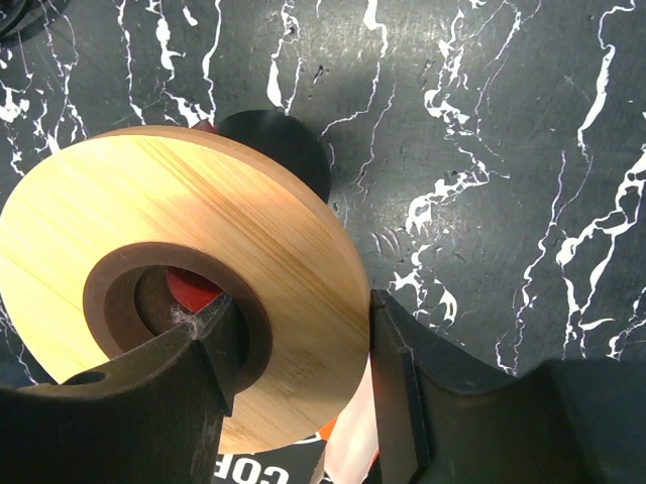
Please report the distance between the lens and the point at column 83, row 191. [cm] 11.9 cm
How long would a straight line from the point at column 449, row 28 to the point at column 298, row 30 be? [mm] 90 mm
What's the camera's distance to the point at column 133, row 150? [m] 0.112 m
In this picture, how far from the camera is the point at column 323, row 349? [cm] 13.2 cm
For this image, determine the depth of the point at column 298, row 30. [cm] 26.4 cm
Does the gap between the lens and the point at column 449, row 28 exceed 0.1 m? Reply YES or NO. YES
